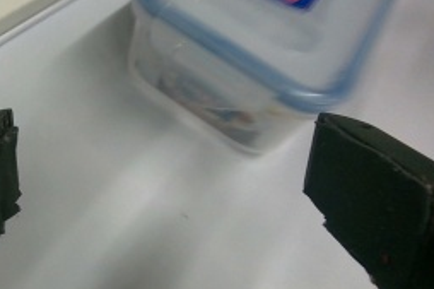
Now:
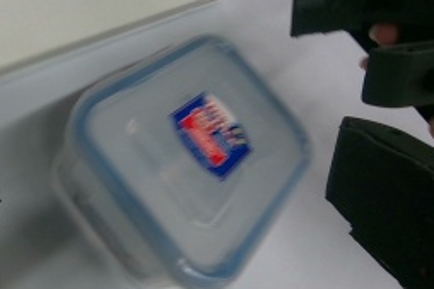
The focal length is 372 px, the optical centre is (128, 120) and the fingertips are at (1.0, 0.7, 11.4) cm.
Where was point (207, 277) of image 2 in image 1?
[323, 95]
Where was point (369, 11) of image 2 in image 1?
out of view
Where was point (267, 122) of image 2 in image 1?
out of view
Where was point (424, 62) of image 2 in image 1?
out of view
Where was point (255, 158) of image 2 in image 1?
out of view
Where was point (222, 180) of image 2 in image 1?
[307, 11]
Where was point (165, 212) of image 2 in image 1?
[257, 47]
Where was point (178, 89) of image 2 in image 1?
out of view
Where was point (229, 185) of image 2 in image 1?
[317, 15]
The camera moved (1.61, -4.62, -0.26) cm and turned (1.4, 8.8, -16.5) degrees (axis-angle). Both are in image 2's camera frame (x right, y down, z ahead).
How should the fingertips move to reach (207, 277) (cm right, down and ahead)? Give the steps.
In image 1: (323, 95)
Lens distortion: small
Without the rotation = (323, 95) rotated by (-1.4, -8.8, 16.5) degrees = (254, 150)
Disparity in y = 150 - 277 = -127 px
Pixels from centre = 150 - 120 = 30 px
Depth = (focal length · move down - pixels from centre · move ahead) / disparity = (372 · (-4.62) - 30 · (-0.26)) / (-127) = (-1718.64 - (-7.8)) / (-127) = -1710.84 / (-127) = 13.5 cm
Right of the camera = (x - centre x) · depth / focal length = (207 - 128) · 13.5 / 372 = 2.9 cm
Down from the camera = (y - centre y) · depth / focal length = (277 - 120) · 13.5 / 372 = 5.7 cm
From the fingertips = (right, down, depth) - fingertips = (2.9, 5.7, 13.5) - (1.0, 0.7, 11.4) = (1.9, 5.0, 2.1) cm
Between the fingers? no
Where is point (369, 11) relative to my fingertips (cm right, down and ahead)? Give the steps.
In image 1: out of view, so can't triangulate
Depth ≈ 20.0 cm
Right of the camera = (x - centre x) · depth / focal length = (369 - 128) · 20.0 / 372 = 13.0 cm
Down from the camera = (y - centre y) · depth / focal length = (11 - 120) · 20.0 / 372 = -5.9 cm
From the fingertips = (right, down, depth) - fingertips = (13.0, -5.9, 20.0) - (1.0, 0.7, 11.4) = (12.0, -6.6, 8.6) cm
Between the fingers? no
